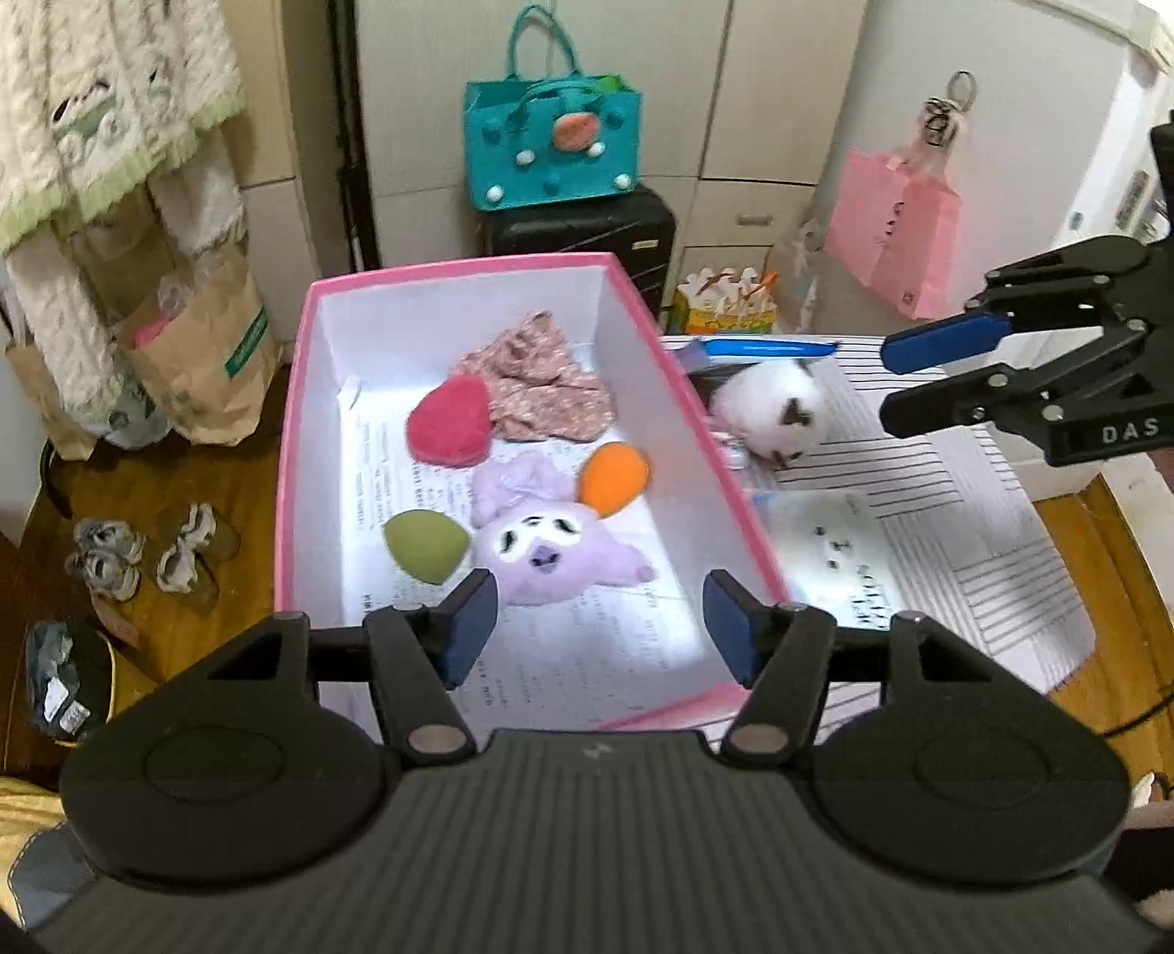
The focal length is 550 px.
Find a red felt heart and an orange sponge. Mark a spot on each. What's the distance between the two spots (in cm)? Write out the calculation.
Red felt heart: pixel (450, 425), depth ≈ 34.8 cm
Orange sponge: pixel (613, 475), depth ≈ 34.4 cm
Difference across the image ≈ 11.0 cm
Depth difference = 34.8 - 34.4 = 0.4 cm
Total distance = √(difference across the image² + depth difference²) = √(11.0² + 0.4²) = 11.0 cm
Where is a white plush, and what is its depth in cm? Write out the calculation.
Position in the image: (772, 402)
Edges: (743, 370), (805, 452)
Size in pixels = √((805 - 743)² + (452 - 370)²) = 103 px
Physical size ≈ 7.4 cm
Depth = focal length · physical size / size in pixels = 550 · 7.4 / 103 = 39.5 cm
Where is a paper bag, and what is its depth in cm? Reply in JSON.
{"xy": [210, 365], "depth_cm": 84.8}
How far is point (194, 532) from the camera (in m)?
0.943
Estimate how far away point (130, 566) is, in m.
0.883
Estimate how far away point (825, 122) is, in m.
1.056
